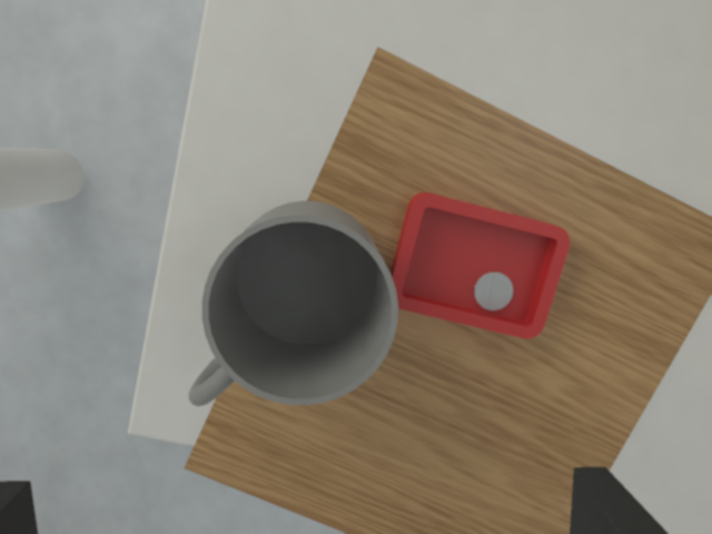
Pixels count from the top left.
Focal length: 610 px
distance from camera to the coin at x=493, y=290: 36.4 centimetres
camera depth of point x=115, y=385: 114.6 centimetres
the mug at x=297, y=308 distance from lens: 36.2 centimetres
